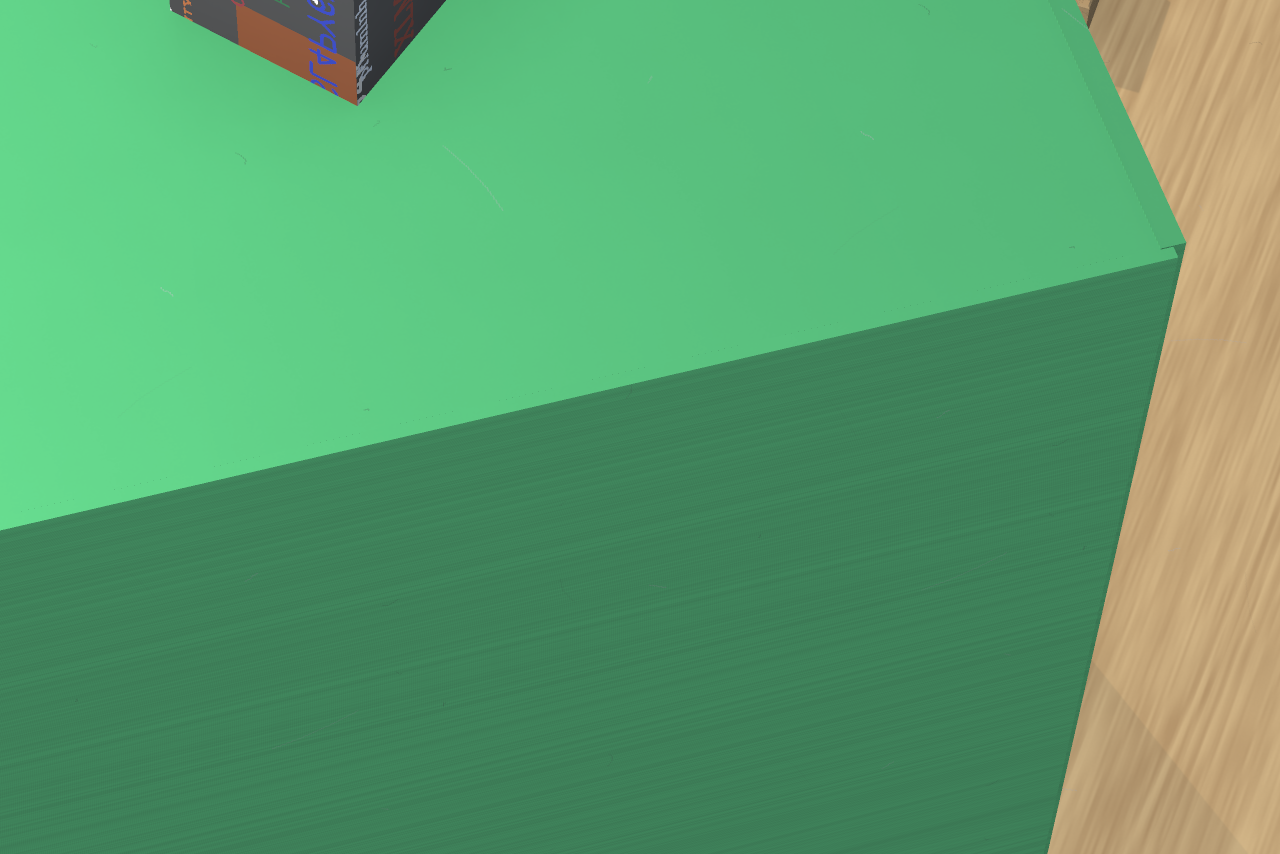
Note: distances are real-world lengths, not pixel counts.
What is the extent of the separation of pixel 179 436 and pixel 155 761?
129 mm

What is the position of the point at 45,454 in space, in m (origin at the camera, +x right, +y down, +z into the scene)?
(-0.145, 0.007, 1.066)

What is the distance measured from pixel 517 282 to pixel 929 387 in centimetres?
11.2

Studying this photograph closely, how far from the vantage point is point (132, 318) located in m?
1.089

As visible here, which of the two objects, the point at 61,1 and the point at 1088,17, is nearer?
the point at 61,1

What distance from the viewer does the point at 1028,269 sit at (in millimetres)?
1106

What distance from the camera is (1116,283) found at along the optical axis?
1111 millimetres

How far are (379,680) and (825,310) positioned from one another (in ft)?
0.544

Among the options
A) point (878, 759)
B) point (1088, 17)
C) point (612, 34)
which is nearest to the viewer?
point (612, 34)

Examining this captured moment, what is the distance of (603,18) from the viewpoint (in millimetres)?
1148

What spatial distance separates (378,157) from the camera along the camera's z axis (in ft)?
3.674

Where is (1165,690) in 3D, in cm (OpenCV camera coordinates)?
(19.5, 9.8, 161.9)

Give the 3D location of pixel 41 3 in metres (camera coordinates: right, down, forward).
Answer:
(-0.157, -0.111, 1.145)

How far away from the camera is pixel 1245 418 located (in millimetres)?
1688

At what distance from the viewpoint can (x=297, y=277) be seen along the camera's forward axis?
3.602ft

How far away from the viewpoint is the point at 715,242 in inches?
43.62

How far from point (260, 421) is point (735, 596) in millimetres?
170

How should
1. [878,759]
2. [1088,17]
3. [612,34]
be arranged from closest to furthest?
[612,34], [878,759], [1088,17]

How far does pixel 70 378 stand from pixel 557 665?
178 mm

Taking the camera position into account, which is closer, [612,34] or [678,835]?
[612,34]

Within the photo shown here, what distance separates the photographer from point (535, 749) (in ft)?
4.005

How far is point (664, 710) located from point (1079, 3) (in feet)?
2.049
